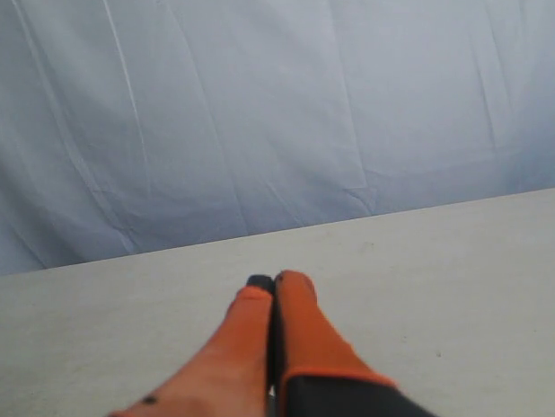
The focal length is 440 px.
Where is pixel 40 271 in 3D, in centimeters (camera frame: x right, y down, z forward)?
(-43.0, 11.4, 81.7)

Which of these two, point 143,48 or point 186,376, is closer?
point 186,376

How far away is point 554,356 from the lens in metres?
0.38

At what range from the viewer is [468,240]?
572 mm

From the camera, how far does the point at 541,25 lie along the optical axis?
0.67 meters

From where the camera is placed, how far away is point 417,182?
78.6 centimetres

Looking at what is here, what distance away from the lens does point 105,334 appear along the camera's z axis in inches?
22.43

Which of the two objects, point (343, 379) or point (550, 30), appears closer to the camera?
point (343, 379)

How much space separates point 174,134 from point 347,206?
34.5 cm

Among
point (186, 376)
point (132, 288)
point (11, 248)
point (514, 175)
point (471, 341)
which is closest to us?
point (186, 376)

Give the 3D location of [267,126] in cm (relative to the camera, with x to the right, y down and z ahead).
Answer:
(-1.8, -14.6, 77.8)

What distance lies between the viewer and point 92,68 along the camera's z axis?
2.507 feet

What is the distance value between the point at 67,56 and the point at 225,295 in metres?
0.51

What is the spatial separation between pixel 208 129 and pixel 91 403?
479 millimetres

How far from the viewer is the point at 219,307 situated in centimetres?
56.2

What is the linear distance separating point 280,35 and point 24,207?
2.014 feet

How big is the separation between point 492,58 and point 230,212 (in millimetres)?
522

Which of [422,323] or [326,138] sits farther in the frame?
[326,138]

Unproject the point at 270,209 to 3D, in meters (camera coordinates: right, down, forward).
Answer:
(-0.013, 0.002, 0.846)

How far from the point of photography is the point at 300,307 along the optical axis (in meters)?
0.10

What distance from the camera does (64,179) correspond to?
86.6 cm

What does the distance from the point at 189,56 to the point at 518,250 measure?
57.0 cm

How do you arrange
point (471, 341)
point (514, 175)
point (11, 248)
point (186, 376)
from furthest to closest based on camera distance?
point (11, 248) → point (514, 175) → point (471, 341) → point (186, 376)
